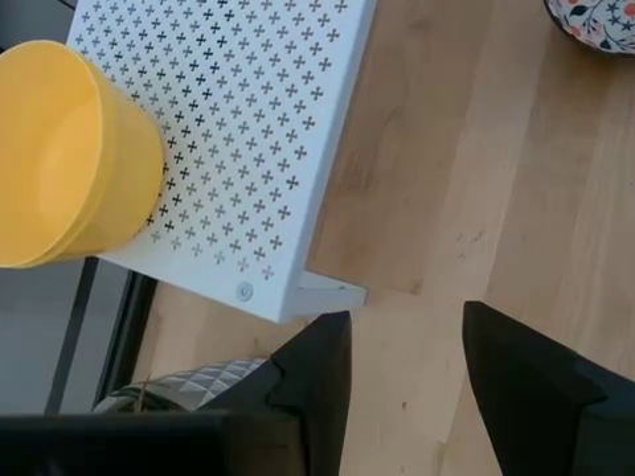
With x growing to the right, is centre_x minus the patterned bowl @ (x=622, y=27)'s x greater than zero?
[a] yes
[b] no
b
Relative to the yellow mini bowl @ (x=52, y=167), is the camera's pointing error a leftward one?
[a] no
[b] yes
a
